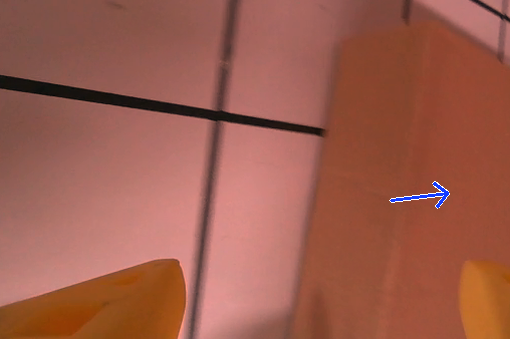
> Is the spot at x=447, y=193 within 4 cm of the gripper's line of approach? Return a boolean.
false
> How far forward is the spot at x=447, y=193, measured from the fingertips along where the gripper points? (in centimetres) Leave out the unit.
6.6
